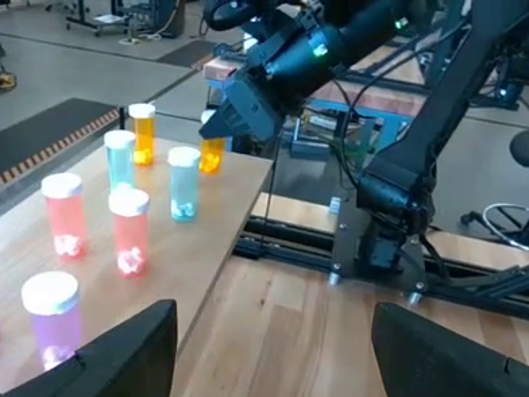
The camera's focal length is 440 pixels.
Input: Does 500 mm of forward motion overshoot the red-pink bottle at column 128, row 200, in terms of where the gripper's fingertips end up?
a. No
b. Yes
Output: b
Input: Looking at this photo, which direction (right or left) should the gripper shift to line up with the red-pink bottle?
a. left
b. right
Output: a
